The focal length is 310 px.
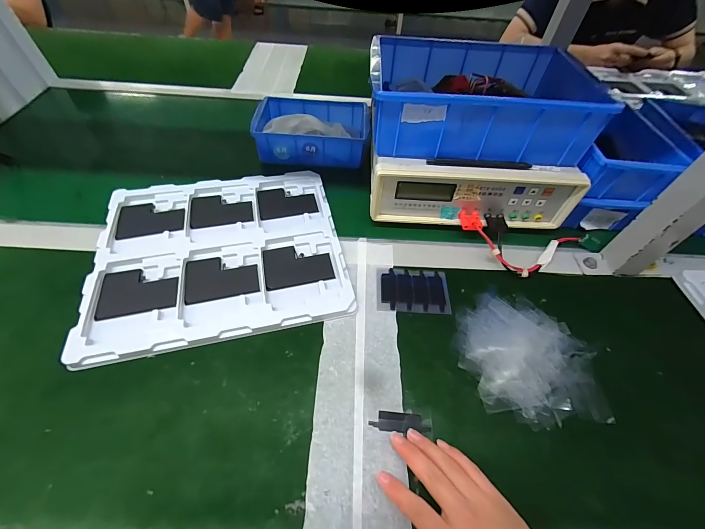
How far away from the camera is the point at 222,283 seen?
40.4 centimetres

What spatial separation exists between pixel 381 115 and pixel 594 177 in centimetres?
29.2

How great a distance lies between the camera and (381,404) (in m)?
0.328

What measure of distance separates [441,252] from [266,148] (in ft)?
1.119

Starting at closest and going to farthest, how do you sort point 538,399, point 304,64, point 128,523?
point 128,523 < point 538,399 < point 304,64

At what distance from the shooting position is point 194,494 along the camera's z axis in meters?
0.274

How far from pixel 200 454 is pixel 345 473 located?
0.443 ft

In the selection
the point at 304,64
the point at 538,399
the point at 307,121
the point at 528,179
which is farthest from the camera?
the point at 304,64

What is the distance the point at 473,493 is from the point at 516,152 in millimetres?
383

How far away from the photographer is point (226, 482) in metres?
0.282

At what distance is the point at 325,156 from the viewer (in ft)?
1.801

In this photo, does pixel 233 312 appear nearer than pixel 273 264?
Yes

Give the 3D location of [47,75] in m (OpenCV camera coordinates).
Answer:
(-0.654, -0.405, 0.674)

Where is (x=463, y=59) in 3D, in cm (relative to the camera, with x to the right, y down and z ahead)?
(17.0, -31.6, 48.4)

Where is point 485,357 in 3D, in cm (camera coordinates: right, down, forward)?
(15.3, 10.7, 36.3)

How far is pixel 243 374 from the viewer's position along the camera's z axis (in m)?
0.341

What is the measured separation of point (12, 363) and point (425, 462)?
433mm

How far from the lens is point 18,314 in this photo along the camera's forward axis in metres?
0.366

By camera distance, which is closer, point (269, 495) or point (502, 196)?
point (269, 495)

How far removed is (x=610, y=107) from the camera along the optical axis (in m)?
0.362

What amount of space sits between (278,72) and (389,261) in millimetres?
622

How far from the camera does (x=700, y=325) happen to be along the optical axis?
1.307 feet

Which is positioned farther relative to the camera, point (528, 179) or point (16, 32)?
point (16, 32)
